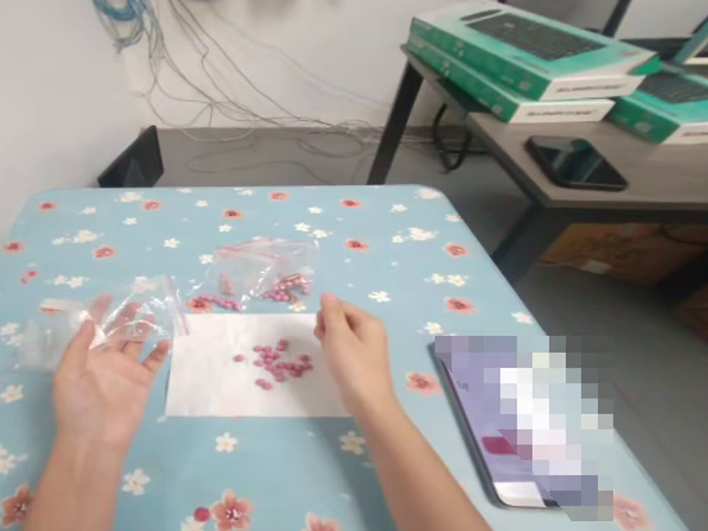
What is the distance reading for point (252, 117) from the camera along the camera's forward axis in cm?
203.8

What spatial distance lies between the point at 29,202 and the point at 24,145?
0.561 metres

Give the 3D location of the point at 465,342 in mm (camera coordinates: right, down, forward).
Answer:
(92, 91, 473)

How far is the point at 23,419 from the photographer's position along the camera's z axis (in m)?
0.336

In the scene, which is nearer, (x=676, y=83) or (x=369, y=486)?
(x=369, y=486)

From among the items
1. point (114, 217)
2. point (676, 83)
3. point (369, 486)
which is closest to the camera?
point (369, 486)

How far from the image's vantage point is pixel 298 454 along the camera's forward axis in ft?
1.243

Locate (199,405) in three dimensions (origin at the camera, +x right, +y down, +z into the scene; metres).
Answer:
(-0.133, 0.161, 0.382)

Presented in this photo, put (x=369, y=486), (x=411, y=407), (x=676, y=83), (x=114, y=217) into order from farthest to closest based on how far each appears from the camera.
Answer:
(x=676, y=83), (x=114, y=217), (x=411, y=407), (x=369, y=486)

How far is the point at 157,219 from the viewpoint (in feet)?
1.809

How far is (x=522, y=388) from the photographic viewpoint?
45.4 cm

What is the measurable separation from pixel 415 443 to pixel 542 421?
0.416 ft

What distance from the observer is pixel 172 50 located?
5.439 ft

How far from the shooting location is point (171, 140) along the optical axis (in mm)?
1867

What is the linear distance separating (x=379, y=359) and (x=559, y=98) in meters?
0.641

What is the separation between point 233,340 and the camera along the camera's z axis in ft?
1.422

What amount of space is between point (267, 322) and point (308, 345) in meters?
0.049

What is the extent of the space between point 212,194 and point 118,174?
0.781 meters

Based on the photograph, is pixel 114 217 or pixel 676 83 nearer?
pixel 114 217

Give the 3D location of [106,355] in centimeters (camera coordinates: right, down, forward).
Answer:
(-20.0, 10.1, 33.6)

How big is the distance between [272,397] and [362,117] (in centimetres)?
217.1

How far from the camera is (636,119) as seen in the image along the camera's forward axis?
2.591 ft
